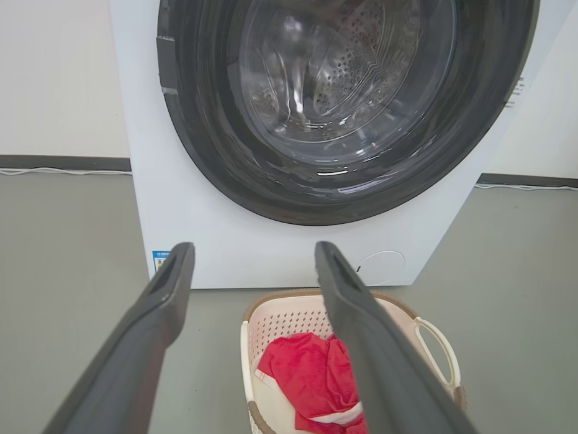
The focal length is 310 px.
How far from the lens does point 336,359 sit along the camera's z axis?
52.8 centimetres

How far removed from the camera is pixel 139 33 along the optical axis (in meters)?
0.332

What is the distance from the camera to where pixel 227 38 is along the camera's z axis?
1.181 ft

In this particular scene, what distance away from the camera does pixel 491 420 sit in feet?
1.792

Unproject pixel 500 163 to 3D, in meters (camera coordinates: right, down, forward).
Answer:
(0.798, -0.203, 1.204)

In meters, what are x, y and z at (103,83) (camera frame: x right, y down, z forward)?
(-0.577, -0.415, 0.865)

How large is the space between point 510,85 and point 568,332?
24.49 inches

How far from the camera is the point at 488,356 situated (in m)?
0.646

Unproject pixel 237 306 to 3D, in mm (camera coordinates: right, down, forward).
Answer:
(-111, 192, 645)

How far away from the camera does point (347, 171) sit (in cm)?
51.0

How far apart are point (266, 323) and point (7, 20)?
1.046 meters

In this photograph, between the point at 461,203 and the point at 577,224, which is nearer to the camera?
the point at 461,203

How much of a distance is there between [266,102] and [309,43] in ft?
0.325

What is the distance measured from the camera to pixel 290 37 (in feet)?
1.327

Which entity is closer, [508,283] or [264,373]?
[264,373]

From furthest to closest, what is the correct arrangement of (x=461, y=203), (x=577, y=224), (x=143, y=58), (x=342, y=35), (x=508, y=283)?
(x=577, y=224) → (x=508, y=283) → (x=461, y=203) → (x=342, y=35) → (x=143, y=58)

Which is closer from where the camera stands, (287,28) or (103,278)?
(287,28)

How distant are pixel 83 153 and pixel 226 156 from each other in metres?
0.860

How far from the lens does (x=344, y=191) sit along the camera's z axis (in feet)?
1.697

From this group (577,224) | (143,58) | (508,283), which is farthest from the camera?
(577,224)

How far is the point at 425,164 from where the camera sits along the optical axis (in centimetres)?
50.8

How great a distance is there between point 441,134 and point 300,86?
9.08 inches

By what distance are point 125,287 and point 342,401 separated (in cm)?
48.6
